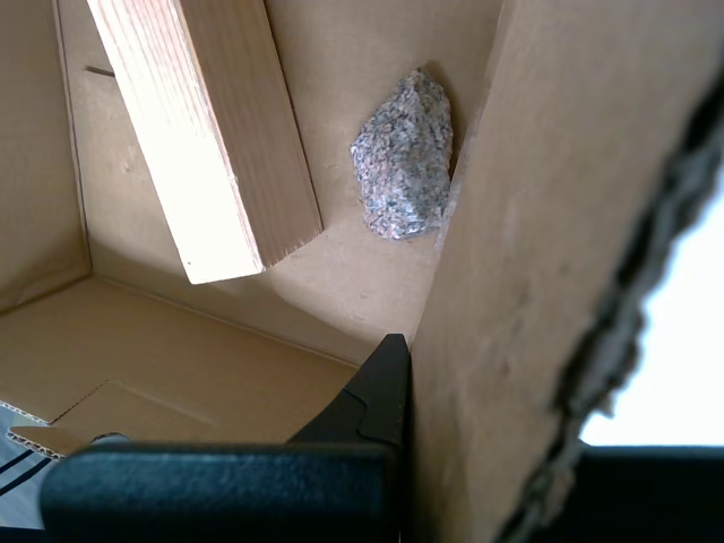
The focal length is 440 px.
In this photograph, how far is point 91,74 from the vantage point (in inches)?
8.91

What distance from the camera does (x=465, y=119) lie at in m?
0.173

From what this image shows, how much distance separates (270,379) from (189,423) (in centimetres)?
4.5

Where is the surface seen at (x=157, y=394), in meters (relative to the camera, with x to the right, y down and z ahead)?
(-0.102, 0.057, 0.210)

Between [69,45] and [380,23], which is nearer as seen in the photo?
[380,23]

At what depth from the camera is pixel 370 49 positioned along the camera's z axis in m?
0.176

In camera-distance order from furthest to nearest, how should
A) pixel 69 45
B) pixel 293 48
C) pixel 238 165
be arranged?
1. pixel 69 45
2. pixel 293 48
3. pixel 238 165

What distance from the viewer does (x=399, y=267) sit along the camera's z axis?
210 millimetres

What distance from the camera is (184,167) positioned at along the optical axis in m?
0.151

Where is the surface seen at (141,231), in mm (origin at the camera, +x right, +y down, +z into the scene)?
(-134, -26, 256)

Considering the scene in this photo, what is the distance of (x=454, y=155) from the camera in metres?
0.177

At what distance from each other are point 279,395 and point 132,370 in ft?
0.248

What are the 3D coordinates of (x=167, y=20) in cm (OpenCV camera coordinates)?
(-6.2, -7.8, 13.2)

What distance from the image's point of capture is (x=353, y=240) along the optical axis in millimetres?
213

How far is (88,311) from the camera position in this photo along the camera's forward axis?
0.251 meters

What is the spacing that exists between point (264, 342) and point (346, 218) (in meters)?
0.093

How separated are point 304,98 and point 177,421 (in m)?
0.157

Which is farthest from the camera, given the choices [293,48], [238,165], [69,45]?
[69,45]

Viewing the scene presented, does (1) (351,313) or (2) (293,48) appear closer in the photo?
(2) (293,48)

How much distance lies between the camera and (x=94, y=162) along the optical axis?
0.248 m

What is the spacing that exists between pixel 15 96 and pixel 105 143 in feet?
0.138

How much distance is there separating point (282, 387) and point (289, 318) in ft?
0.130

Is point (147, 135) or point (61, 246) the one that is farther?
point (61, 246)
